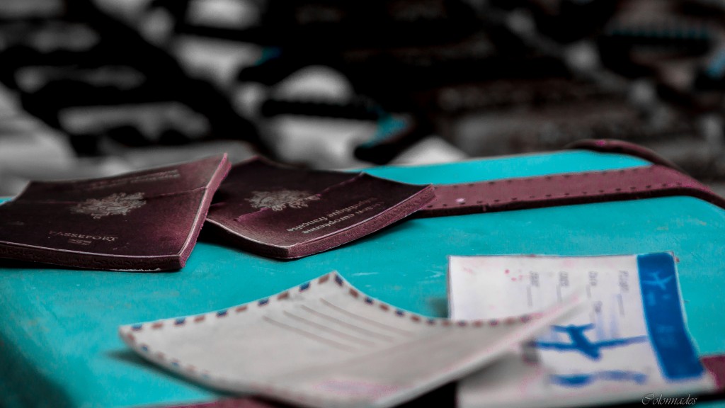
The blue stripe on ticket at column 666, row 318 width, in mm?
about 10 millimetres

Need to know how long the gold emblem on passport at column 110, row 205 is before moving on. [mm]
about 28 millimetres

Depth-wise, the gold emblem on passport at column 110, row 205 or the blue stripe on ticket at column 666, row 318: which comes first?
the blue stripe on ticket

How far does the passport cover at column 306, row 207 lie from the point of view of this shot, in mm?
about 441 millimetres

